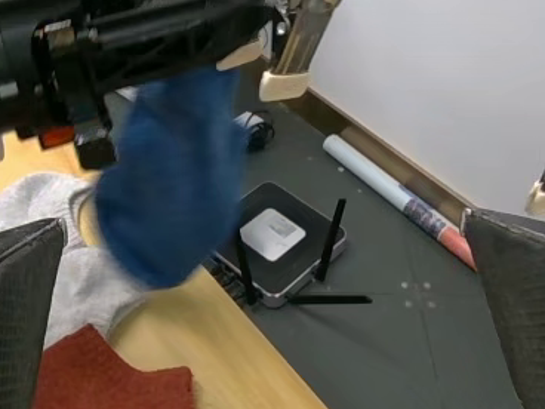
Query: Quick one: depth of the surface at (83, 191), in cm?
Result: That's 44.5 cm.
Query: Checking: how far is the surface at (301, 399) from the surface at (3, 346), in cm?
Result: Somewhere around 29.5 cm.
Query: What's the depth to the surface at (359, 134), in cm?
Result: The surface at (359, 134) sits about 138.6 cm away.
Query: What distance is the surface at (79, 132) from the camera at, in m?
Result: About 0.202 m.
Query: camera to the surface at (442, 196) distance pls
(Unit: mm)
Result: 1248 mm from the camera.
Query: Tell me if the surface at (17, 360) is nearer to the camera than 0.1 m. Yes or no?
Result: Yes
